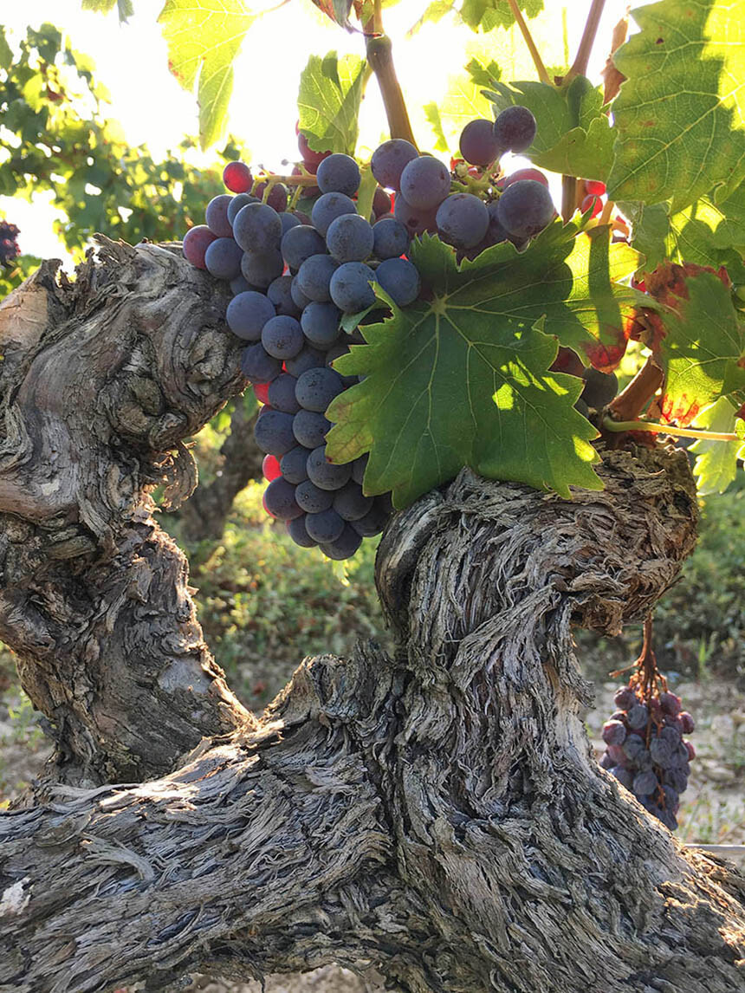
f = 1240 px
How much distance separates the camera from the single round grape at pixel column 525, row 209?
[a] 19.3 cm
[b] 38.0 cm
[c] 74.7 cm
[b] 38.0 cm
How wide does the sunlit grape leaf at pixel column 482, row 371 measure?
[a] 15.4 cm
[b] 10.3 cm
[b] 10.3 cm
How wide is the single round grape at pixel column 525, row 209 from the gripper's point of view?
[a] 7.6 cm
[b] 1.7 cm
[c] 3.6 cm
[b] 1.7 cm
